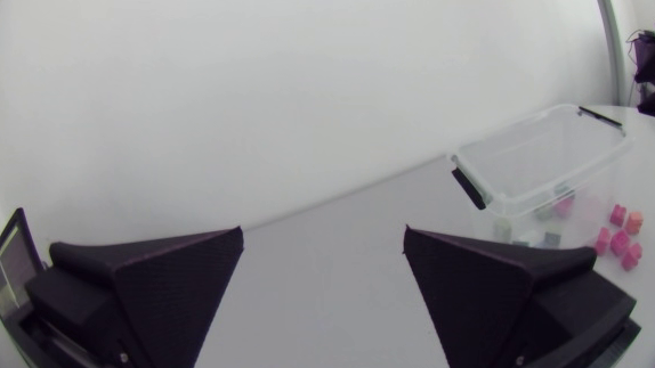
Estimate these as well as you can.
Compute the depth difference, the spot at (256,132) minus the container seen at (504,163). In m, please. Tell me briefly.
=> 0.282 meters more distance.
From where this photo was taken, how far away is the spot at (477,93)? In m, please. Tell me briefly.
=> The spot at (477,93) sits about 0.633 meters away.
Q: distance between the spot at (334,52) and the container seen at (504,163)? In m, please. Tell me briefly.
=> They're about 0.454 meters apart.
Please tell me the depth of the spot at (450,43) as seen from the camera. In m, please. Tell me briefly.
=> The camera is 0.570 meters from the spot at (450,43).
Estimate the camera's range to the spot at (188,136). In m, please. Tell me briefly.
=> The camera is 0.628 meters from the spot at (188,136).
